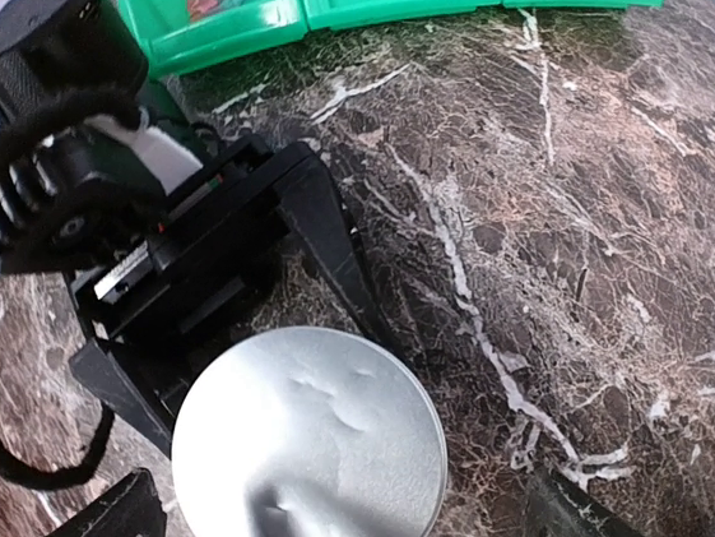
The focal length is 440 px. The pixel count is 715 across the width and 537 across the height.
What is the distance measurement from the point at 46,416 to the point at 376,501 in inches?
8.59

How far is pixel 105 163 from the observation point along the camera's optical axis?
0.285 ft

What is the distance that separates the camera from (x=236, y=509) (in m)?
0.111

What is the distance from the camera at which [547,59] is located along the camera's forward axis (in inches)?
9.28

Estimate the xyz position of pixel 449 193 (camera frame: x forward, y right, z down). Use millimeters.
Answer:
(213, 46, -37)

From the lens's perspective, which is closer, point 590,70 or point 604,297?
point 604,297

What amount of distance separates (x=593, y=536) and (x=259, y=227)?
0.480 ft

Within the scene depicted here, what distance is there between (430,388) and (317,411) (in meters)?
0.077

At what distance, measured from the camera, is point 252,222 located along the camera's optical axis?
0.158 metres

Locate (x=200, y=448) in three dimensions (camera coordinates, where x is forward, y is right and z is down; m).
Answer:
(0.118, -0.047, 0.054)

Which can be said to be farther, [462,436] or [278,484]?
[462,436]

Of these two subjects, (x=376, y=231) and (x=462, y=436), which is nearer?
(x=462, y=436)

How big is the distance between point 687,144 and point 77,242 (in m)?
0.294

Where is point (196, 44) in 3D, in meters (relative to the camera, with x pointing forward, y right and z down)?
(0.244, -0.102, -0.145)

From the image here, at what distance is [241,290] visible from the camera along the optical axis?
0.190 m

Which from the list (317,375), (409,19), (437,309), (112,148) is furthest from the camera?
(409,19)

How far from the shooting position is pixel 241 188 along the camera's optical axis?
0.147m

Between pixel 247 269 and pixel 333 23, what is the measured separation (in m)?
0.159

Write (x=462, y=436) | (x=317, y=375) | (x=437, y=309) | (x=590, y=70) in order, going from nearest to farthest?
(x=317, y=375) → (x=462, y=436) → (x=437, y=309) → (x=590, y=70)

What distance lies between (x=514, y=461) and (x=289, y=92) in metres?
0.239

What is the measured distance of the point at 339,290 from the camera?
14.4 cm

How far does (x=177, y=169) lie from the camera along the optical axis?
0.146 meters

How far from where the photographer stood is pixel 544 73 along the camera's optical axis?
232 millimetres
